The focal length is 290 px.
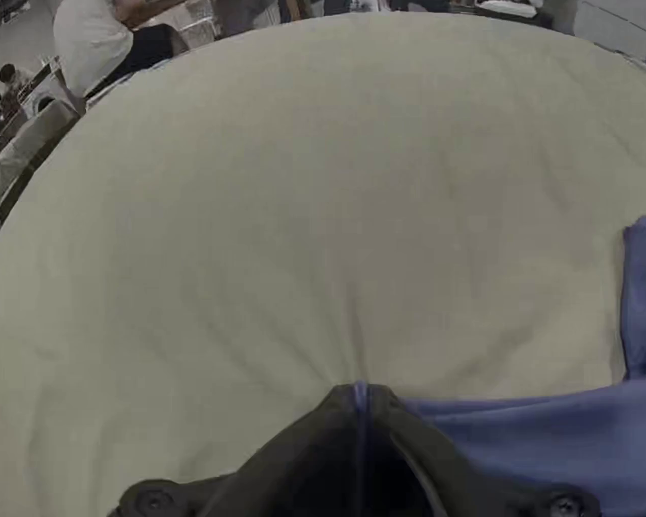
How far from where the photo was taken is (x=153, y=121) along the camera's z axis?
349 millimetres

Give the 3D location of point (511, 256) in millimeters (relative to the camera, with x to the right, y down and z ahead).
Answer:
(103, -2, 136)

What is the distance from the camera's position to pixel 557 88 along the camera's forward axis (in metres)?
0.23

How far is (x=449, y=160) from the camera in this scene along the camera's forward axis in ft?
0.59

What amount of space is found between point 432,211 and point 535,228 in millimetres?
65

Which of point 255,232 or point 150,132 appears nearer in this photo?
point 255,232

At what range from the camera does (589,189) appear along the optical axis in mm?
144

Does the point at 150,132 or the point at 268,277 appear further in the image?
the point at 150,132

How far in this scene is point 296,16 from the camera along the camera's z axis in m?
1.09

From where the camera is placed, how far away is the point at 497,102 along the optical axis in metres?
0.22

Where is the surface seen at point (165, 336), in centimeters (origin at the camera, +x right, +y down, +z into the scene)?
(-9.4, 4.4, 15.0)

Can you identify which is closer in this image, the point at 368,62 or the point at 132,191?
the point at 132,191

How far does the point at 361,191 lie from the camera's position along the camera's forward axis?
0.18 m

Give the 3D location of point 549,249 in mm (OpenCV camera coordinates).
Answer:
(130, -7, 132)

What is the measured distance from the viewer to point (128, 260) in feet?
0.62

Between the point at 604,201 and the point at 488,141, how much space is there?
0.10m

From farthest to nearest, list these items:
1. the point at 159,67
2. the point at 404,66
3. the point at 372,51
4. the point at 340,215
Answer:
the point at 159,67, the point at 372,51, the point at 404,66, the point at 340,215

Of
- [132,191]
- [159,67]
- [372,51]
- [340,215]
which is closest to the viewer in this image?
[340,215]

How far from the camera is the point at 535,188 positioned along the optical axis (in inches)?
6.04

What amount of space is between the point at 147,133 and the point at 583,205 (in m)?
0.48

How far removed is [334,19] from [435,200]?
62.7 centimetres

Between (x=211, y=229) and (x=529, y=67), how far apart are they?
1.448 ft

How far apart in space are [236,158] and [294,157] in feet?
0.18
